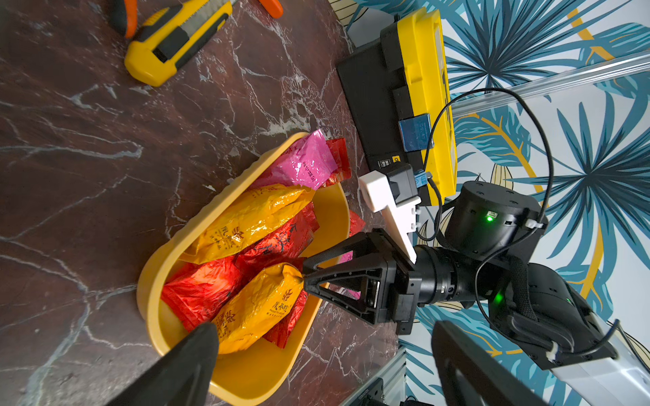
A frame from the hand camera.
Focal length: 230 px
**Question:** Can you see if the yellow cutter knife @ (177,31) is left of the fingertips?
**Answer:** yes

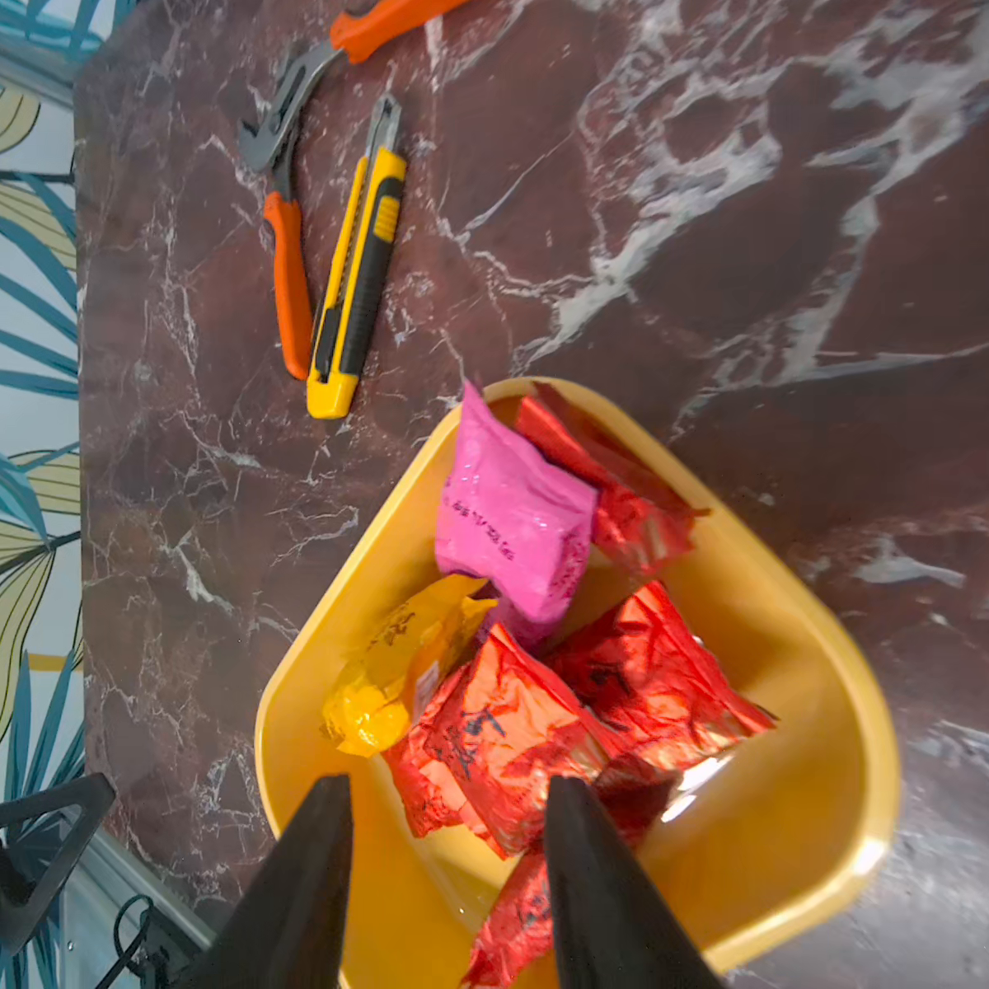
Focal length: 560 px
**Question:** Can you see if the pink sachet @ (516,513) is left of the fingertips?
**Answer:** no

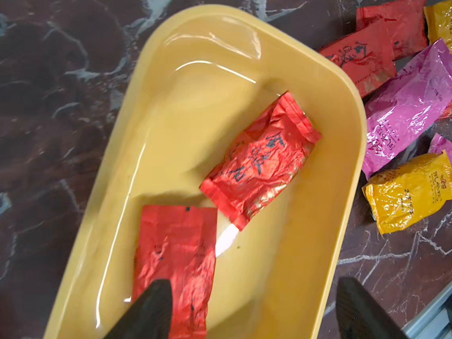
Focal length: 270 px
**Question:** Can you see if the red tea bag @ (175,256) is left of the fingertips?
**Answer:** yes

